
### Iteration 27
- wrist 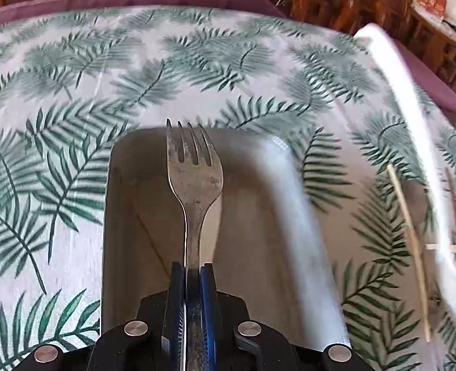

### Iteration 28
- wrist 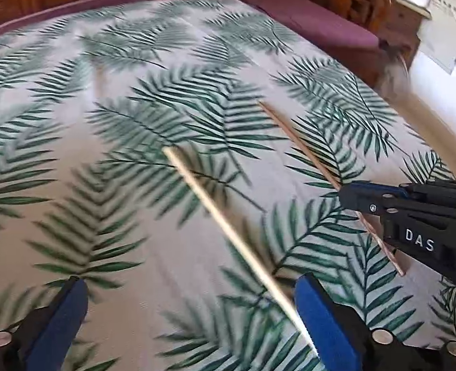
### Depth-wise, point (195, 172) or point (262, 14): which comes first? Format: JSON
{"estimate": "point (195, 172)"}

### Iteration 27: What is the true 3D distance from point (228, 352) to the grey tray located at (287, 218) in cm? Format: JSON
{"estimate_cm": 14.0}

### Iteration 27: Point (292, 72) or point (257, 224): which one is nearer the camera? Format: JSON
{"estimate": "point (257, 224)"}

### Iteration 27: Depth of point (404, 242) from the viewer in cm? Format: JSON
{"estimate_cm": 24.9}

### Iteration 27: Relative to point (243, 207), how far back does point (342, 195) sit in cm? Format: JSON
{"estimate_cm": 3.8}

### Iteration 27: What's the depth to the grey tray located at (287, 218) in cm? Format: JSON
{"estimate_cm": 20.2}

